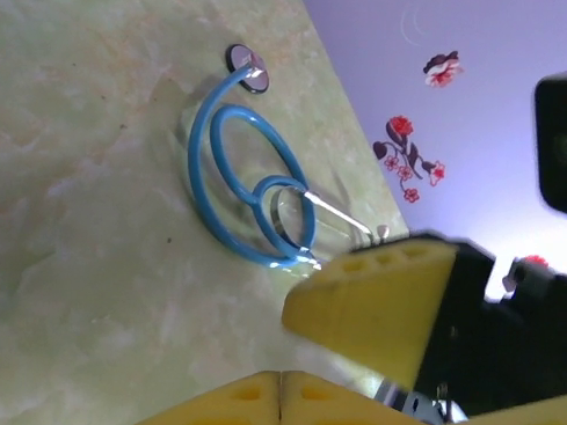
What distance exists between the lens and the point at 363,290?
159 millimetres

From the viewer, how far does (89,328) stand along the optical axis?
0.211 m

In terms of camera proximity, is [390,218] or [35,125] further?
[390,218]

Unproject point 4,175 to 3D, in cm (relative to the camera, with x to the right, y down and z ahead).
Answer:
(-12.7, -1.7, 20.3)

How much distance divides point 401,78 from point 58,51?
0.437 meters

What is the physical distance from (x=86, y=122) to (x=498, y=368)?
0.229 m

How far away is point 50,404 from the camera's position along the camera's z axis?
0.187 metres

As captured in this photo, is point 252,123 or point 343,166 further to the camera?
point 343,166

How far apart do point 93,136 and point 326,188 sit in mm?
237

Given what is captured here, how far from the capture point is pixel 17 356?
18.3 centimetres

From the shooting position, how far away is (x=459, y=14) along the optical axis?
528 millimetres

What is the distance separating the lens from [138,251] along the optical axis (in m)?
0.247

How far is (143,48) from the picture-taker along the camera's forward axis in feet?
0.991

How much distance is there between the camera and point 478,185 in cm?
58.4

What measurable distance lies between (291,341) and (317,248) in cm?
9.1

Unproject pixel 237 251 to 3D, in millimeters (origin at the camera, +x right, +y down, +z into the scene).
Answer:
(-31, 26, 302)

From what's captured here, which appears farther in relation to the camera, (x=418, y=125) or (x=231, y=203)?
(x=418, y=125)
